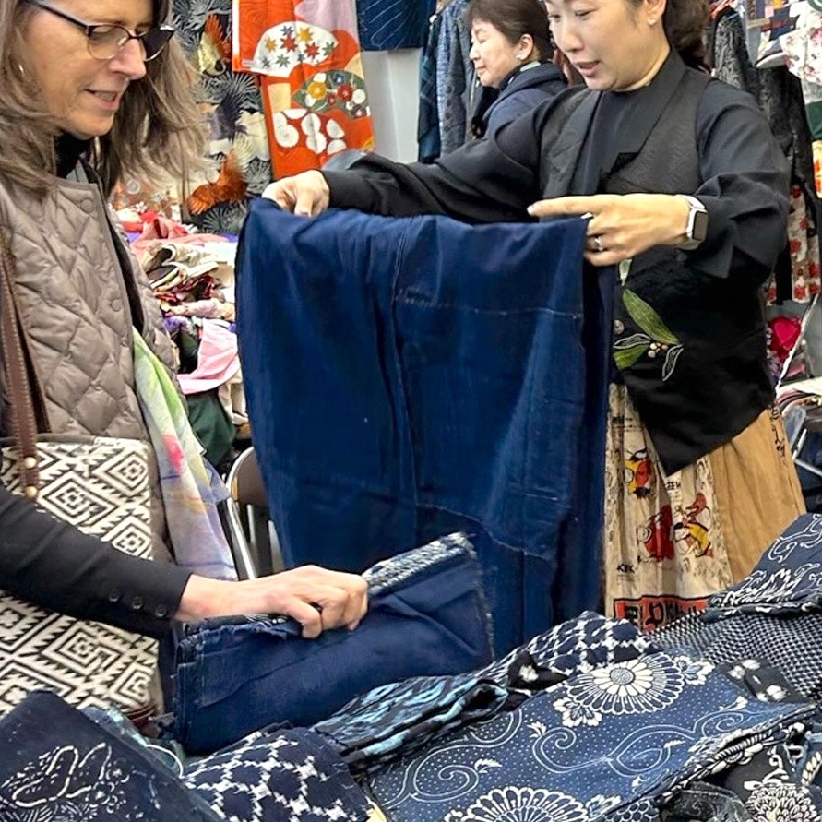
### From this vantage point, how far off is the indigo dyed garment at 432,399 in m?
About 2.39 m.

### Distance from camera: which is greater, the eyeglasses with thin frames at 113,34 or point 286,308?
Point 286,308.

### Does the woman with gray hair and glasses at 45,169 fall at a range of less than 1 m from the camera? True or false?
False.

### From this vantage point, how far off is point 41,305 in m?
About 2.09 m.

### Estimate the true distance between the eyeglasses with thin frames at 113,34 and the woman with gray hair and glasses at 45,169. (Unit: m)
About 0.13 m.

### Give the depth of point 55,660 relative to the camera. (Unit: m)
About 2.06 m.

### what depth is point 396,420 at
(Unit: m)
About 2.41 m.

